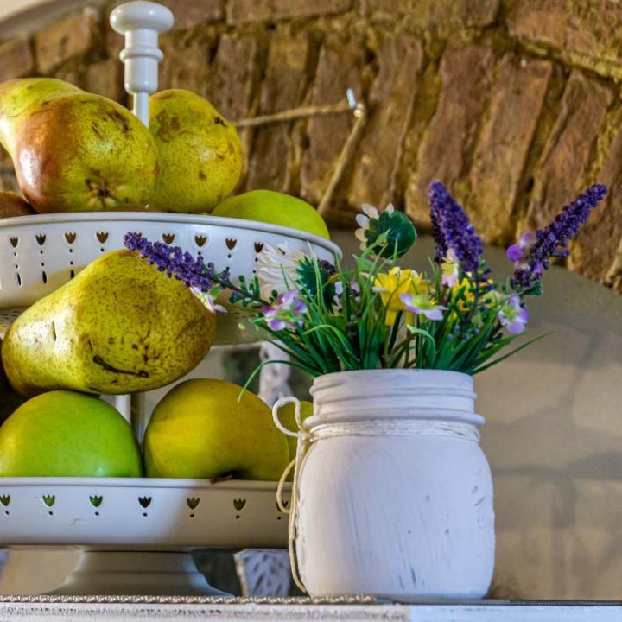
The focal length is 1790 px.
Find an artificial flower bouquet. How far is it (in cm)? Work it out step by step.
Location: (386, 291)
Edges: (131, 248), (566, 255)
Apparent span = sqrt((566 - 131)**2 + (255 - 248)**2) = 435 px
Real span ~ 22.6 cm
Depth = focal length * real span / apparent span = 1790 * 22.6 / 435 = 93.0 cm
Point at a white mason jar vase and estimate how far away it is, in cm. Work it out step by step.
Location: (393, 487)
Edges: (386, 370), (400, 598)
Apparent span = sqrt((400 - 386)**2 + (598 - 370)**2) = 228 px
Real span ~ 11.4 cm
Depth = focal length * real span / apparent span = 1790 * 11.4 / 228 = 89.5 cm
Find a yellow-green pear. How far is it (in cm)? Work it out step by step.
Location: (109, 332)
Edges: (3, 354), (211, 312)
Apparent span = sqrt((211 - 3)**2 + (354 - 312)**2) = 212 px
Real span ~ 12.3 cm
Depth = focal length * real span / apparent span = 1790 * 12.3 / 212 = 103.9 cm
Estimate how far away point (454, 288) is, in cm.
91.1
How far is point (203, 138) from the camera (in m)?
1.131
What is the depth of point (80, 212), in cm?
106.8
